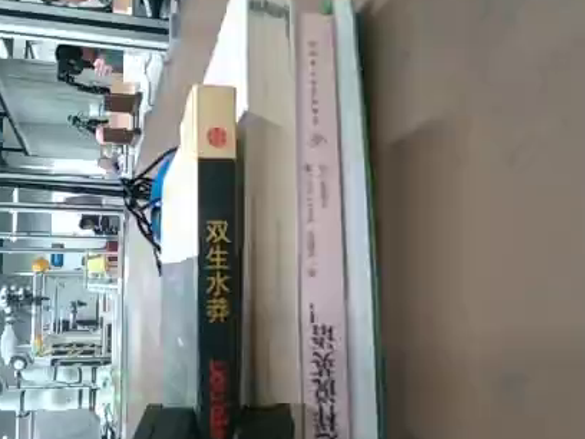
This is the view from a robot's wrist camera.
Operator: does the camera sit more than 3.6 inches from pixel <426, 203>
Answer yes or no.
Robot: Yes.
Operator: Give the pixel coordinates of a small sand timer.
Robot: Can't see any small sand timer.
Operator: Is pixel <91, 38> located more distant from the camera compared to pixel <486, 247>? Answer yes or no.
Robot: Yes.
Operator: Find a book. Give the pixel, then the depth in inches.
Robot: <215, 283>, 5 inches
